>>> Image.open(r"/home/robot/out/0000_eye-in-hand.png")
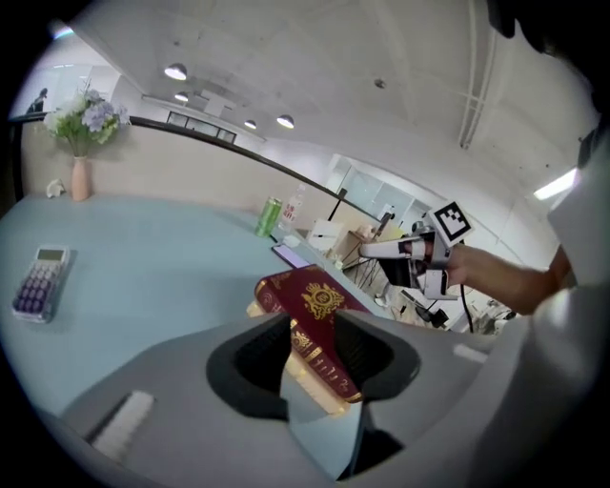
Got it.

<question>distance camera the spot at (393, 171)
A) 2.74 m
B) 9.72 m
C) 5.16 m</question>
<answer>A</answer>
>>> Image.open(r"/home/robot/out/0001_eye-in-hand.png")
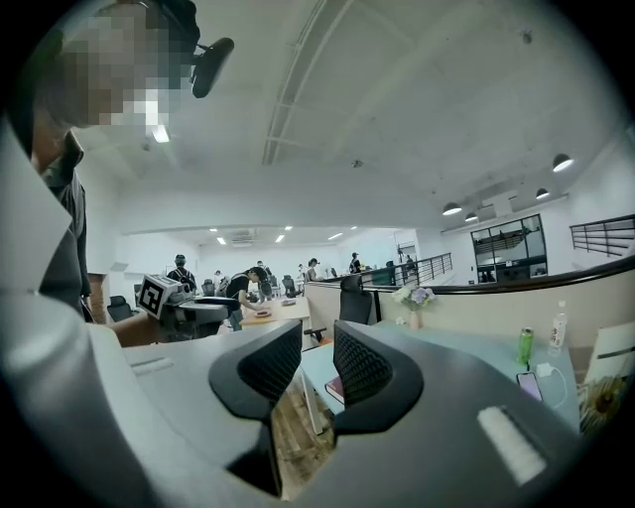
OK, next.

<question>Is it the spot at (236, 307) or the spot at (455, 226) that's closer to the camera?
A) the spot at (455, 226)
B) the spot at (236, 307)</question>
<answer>B</answer>
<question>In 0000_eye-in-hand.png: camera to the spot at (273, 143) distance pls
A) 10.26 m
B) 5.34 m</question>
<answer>B</answer>
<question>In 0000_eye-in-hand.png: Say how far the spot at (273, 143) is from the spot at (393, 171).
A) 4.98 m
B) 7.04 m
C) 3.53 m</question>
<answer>A</answer>
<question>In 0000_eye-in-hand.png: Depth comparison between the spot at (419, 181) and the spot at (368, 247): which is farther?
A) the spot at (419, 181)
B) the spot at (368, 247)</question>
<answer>A</answer>
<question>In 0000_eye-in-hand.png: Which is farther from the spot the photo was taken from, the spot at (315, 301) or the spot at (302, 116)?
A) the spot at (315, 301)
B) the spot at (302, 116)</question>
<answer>B</answer>
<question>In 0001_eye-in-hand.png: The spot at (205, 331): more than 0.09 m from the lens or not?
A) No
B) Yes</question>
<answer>B</answer>
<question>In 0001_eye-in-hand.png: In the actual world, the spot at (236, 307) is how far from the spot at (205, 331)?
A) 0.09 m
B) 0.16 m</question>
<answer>A</answer>
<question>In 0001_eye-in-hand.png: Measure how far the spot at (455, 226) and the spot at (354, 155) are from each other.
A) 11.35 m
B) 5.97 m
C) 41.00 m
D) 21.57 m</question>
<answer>B</answer>
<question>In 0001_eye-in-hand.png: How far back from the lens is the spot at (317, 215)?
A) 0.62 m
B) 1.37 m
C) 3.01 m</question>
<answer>C</answer>
